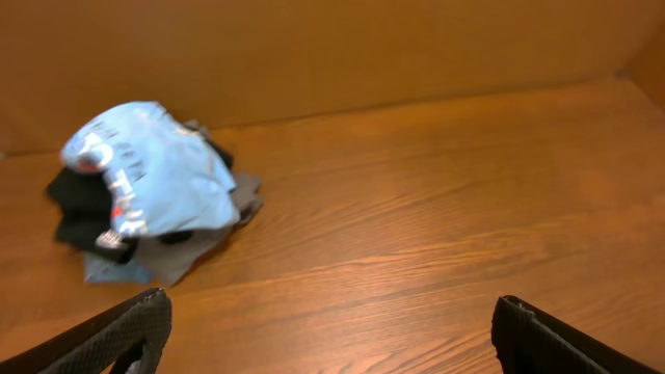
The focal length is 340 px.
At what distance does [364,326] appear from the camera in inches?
22.05

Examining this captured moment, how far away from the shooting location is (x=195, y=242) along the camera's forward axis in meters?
0.557

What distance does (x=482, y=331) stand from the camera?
56.5cm

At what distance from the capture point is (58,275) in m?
0.580

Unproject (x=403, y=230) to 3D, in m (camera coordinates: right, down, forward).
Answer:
(0.136, 0.083, 0.663)

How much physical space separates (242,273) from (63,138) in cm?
49.5

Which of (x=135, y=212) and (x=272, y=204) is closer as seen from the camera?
(x=135, y=212)

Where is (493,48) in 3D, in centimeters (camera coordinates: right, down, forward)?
(37.2, -32.7, 78.4)

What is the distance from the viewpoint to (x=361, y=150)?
0.772 m

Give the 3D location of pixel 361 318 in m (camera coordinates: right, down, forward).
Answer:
(0.045, 0.220, 0.567)

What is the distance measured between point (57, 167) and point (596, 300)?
1090 mm

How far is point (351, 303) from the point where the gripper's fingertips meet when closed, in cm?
51.3

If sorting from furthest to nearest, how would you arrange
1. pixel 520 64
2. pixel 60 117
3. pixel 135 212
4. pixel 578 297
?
pixel 520 64 → pixel 60 117 → pixel 578 297 → pixel 135 212

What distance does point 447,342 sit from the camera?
1.813ft

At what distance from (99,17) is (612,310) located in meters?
1.001

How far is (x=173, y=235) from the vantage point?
1.773ft

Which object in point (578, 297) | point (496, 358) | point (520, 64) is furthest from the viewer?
point (520, 64)

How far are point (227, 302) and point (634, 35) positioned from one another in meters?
1.157

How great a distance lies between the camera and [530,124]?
848 mm

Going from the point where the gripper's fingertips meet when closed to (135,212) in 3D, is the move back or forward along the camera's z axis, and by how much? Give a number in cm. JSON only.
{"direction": "forward", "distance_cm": 35.2}

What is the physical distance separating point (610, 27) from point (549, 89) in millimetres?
182

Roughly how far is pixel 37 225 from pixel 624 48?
4.684 ft

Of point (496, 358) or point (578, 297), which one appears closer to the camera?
point (496, 358)

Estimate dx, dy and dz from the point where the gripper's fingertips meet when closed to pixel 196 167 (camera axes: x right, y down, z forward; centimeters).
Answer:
(-21.2, -6.5, 42.7)

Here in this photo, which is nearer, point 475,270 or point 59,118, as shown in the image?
point 475,270

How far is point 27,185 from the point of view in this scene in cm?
67.5

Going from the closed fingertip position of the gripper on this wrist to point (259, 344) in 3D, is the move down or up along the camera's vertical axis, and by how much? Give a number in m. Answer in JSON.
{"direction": "down", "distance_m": 0.217}
